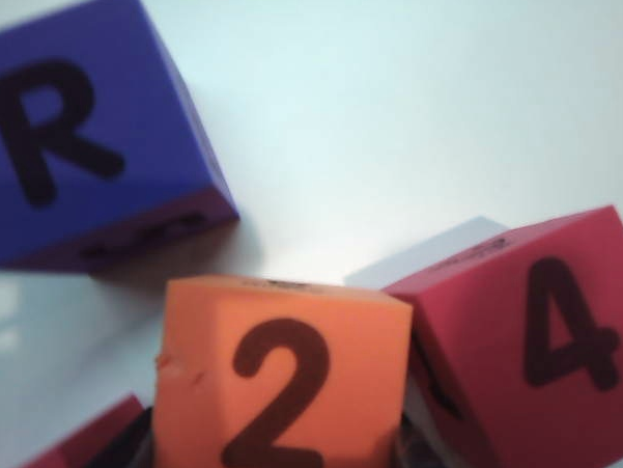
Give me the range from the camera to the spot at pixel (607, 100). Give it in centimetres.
16.0
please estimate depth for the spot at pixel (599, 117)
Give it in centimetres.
15.9
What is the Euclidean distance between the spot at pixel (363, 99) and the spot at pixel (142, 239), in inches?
3.3
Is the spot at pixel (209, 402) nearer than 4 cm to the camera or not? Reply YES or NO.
NO
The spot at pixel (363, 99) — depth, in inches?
6.1
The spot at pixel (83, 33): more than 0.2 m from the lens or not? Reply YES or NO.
NO
